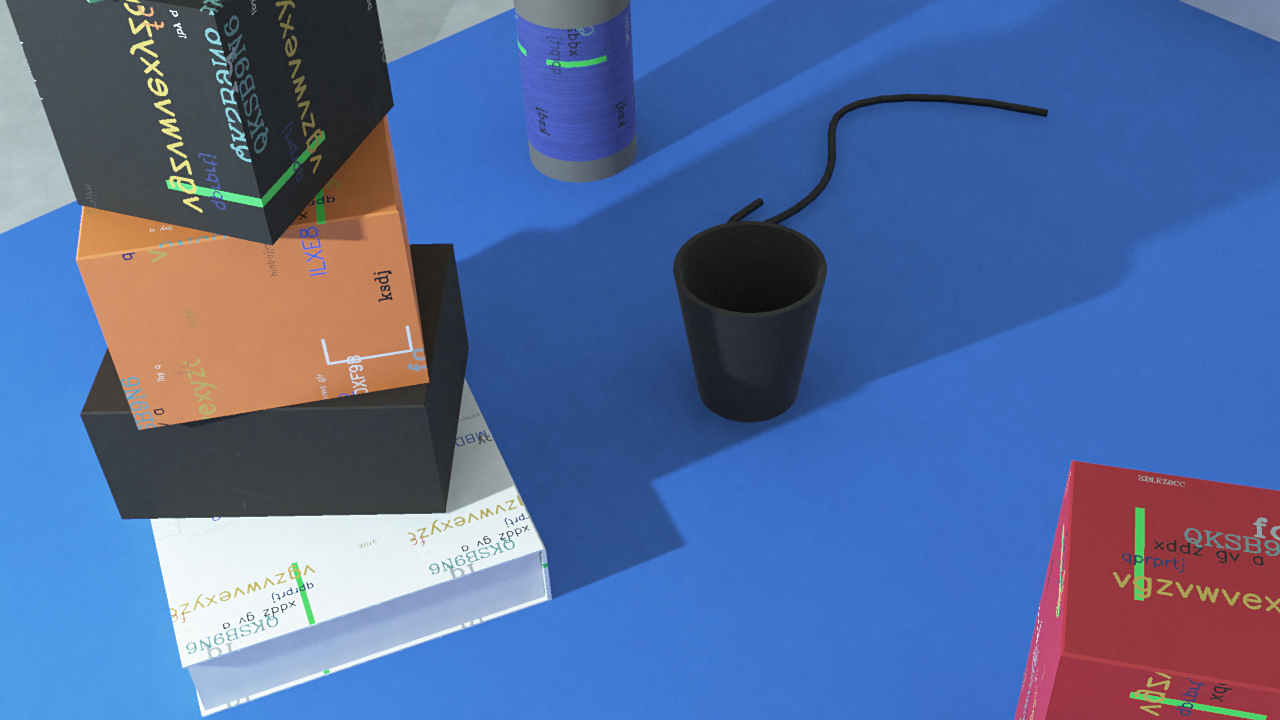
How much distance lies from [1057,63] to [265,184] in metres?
0.605

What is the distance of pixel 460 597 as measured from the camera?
64.0cm

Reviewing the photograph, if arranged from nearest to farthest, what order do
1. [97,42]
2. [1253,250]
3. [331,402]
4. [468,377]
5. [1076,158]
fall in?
[97,42] → [331,402] → [468,377] → [1253,250] → [1076,158]

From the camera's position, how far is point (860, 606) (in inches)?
25.66

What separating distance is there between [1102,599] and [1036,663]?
0.233 ft

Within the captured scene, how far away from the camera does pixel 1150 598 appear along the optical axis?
0.407m

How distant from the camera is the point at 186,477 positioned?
0.640 metres

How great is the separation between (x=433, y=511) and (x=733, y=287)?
0.637ft

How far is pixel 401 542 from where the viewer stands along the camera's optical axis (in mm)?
644

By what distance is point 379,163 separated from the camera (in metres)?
0.584

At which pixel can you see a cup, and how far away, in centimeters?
(749, 346), 69.4 centimeters

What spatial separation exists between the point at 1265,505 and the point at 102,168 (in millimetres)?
409

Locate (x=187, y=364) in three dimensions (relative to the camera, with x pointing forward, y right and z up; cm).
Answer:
(58.9, -17.6, -0.2)

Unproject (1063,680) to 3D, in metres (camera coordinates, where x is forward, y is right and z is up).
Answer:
(0.402, 0.113, -0.085)

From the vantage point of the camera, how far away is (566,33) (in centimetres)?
82.6

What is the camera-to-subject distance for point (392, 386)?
0.617 metres

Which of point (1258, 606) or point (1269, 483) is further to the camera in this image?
point (1269, 483)

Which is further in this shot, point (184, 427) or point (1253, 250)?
point (1253, 250)
